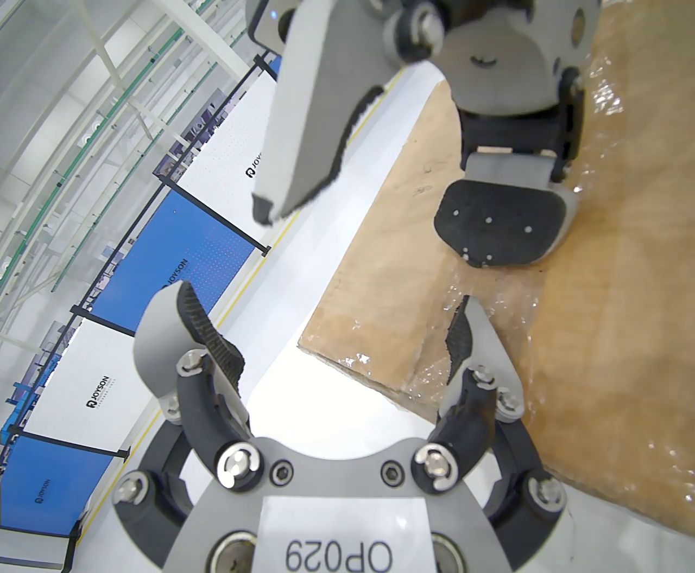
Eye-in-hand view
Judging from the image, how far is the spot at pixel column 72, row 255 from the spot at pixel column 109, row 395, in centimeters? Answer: 655.6 cm
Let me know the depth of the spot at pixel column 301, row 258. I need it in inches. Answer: 87.3 in
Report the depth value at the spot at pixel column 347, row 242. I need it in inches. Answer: 73.8 in
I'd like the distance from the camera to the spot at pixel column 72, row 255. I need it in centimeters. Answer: 657.7 cm
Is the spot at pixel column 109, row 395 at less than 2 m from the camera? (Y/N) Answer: N
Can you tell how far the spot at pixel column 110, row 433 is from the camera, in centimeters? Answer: 267.0 cm
